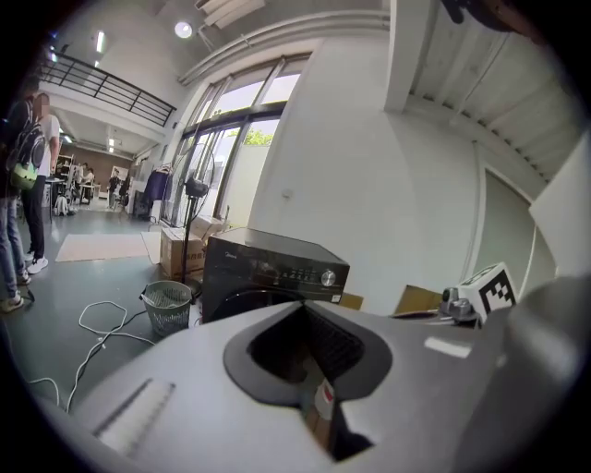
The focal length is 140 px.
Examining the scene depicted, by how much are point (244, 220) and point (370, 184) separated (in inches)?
64.16

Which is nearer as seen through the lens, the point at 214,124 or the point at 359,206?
the point at 359,206

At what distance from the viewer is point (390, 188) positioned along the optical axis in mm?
1046

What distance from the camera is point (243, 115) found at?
1.882 meters

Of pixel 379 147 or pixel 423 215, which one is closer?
pixel 423 215

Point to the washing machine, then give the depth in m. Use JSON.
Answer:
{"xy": [272, 276], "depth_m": 0.499}

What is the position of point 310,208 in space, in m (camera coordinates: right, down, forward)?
(0.122, -0.255, 1.275)

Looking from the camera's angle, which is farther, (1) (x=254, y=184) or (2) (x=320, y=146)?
(1) (x=254, y=184)

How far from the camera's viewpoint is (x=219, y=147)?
7.129 feet

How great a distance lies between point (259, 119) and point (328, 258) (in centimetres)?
254.2

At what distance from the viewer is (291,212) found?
1.336 meters

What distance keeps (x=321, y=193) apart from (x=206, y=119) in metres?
3.359

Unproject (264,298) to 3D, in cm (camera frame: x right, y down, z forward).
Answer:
(-12.7, 24.4, 50.0)

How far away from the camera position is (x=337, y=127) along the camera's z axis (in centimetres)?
117.9

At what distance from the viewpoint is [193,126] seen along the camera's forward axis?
8.152ft

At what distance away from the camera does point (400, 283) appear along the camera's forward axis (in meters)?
1.020

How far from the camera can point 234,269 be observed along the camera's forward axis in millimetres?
480

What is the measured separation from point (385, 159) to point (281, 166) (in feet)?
3.367
